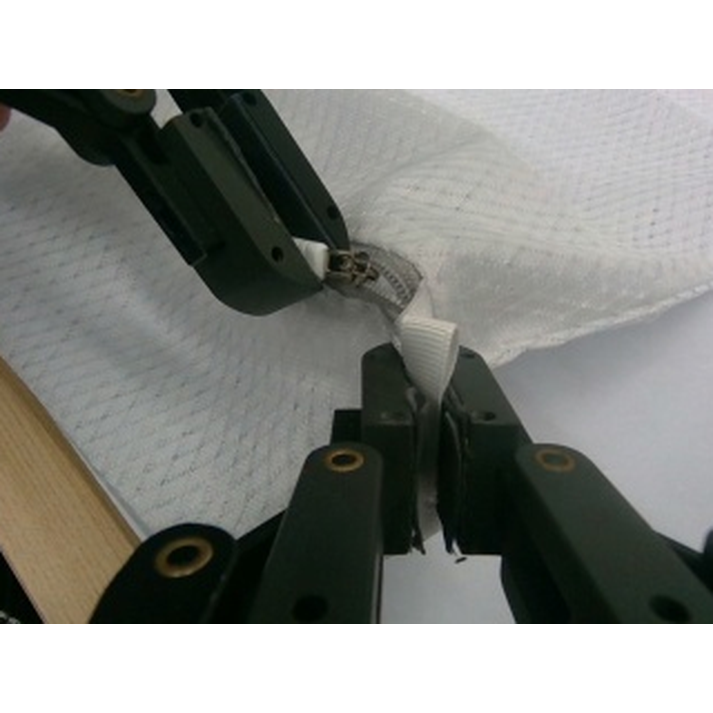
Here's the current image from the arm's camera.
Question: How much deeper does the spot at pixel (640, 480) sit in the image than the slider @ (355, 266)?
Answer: 31 millimetres

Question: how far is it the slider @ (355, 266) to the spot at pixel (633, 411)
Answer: 113 millimetres

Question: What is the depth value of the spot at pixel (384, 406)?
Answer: 82 millimetres

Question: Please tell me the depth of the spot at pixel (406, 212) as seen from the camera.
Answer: 147 millimetres

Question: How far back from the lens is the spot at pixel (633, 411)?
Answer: 163 millimetres

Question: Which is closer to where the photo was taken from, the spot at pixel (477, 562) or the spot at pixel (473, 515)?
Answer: The spot at pixel (473, 515)

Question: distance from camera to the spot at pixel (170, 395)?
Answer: 159 millimetres

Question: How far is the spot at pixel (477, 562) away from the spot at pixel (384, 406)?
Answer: 85 millimetres

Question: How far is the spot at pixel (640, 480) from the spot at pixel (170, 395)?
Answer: 155 millimetres

